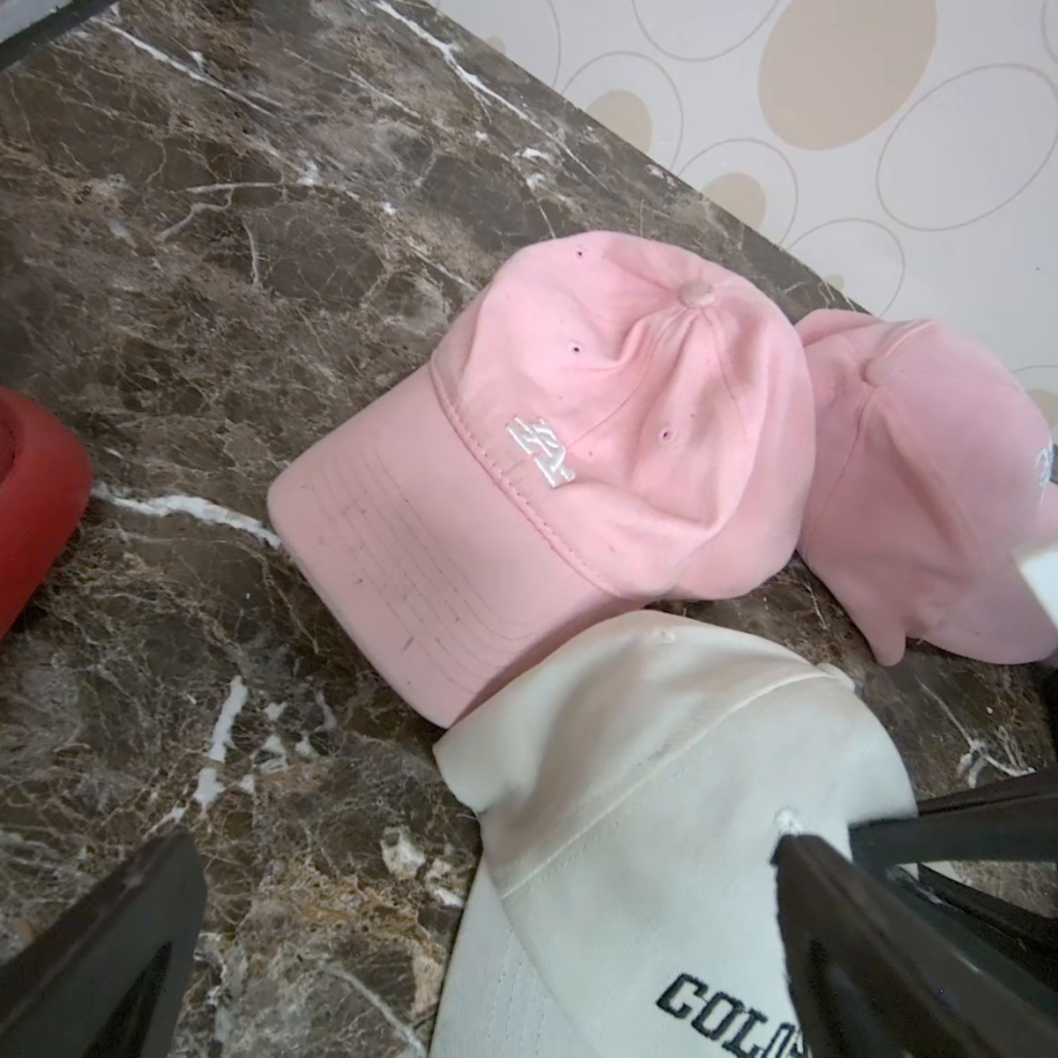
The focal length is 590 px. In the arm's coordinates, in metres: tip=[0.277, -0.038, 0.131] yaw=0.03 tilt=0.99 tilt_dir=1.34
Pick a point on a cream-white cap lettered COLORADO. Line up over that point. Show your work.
Cream-white cap lettered COLORADO: at (675, 743)
Where the gripper would land: (347, 856)
Gap right in the image ≈ 0.085 m
Gap up in the image ≈ 0.028 m
Image right, in the arm's axes = (cos(yaw), sin(yaw)) = (cos(0.03), sin(0.03)) = (1.000, 0.030)
Image up, in the arm's axes = (-sin(yaw), cos(yaw)) = (-0.030, 1.000)
Move = gap right × image right + gap up × image up = 0.085 × (1.000, 0.030) + 0.028 × (-0.030, 1.000) = (0.084, 0.031) m
Goal = tip + move = (0.277, -0.038) + (0.084, 0.031) = (0.361, -0.007) m
Distance to move = √(0.084² + 0.031²) = 0.090 m
Lined up already (within 0.02 m)? 0.090 ≥ 0.02, so no
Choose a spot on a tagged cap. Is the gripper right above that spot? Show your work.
Tagged cap: at (575, 475)
Where the gripper would land: (347, 856)
Gap right in the image ≈ 0.066 m
Gap up in the image ≈ 0.122 m
Image right, in the arm's axes = (cos(yaw), sin(yaw)) = (cos(0.03), sin(0.03)) = (1.000, 0.030)
Image up, in the arm's axes = (-sin(yaw), cos(yaw)) = (-0.030, 1.000)
Move = gap right × image right + gap up × image up = 0.066 × (1.000, 0.030) + 0.122 × (-0.030, 1.000) = (0.062, 0.124) m
Goal = tip + move = (0.277, -0.038) + (0.062, 0.124) = (0.339, 0.086) m
Distance to move = √(0.062² + 0.124²) = 0.139 m
Lined up (within 0.02 m)? 0.139 ≥ 0.02, so no
